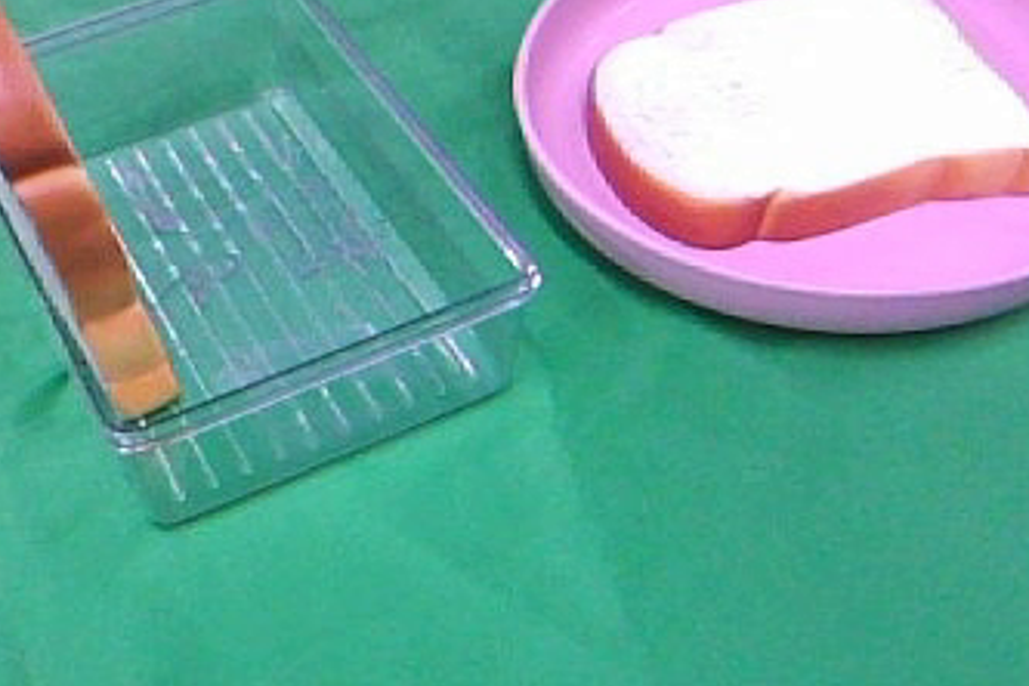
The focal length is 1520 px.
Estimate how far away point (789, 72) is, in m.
0.520
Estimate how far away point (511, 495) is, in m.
0.444
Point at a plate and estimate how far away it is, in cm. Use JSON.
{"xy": [934, 264], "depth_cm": 48.5}
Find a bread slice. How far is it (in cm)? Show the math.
Location: (832, 103)
Edges: (595, 148), (993, 71)
Size in the image = √((993 − 595)² + (148 − 71)²) = 405 px
Real size ≈ 13.4 cm
Distance from the camera = focal length × real size / size in the image = 1520 × 13.4 / 405 = 50.3 cm
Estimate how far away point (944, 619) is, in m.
0.406
